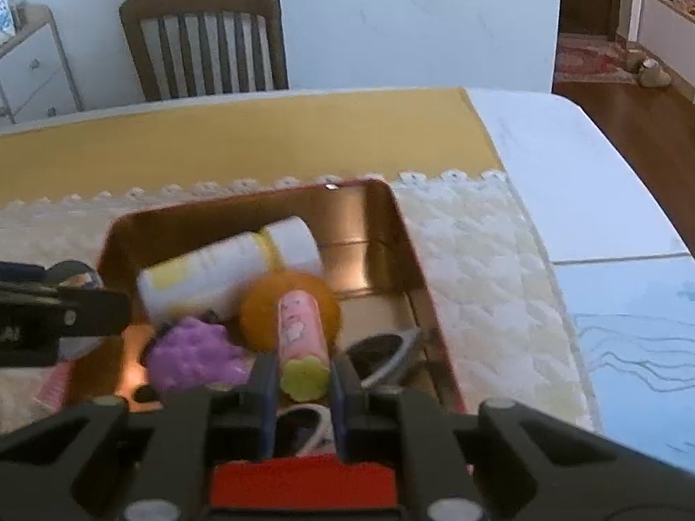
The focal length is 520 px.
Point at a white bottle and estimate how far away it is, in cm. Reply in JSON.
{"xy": [211, 277], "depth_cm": 28.7}
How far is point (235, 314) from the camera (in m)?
0.29
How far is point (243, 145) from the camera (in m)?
0.49
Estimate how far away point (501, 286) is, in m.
0.32
